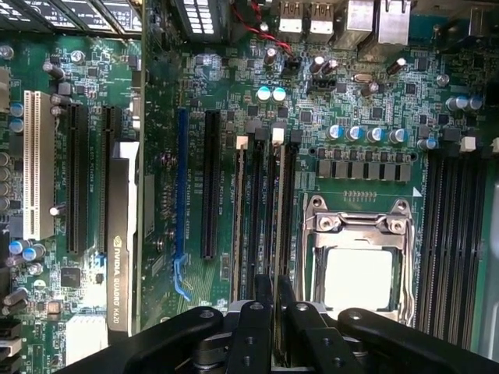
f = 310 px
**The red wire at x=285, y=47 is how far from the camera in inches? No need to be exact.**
7 inches

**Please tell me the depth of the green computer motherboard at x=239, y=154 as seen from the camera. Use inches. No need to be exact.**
7 inches

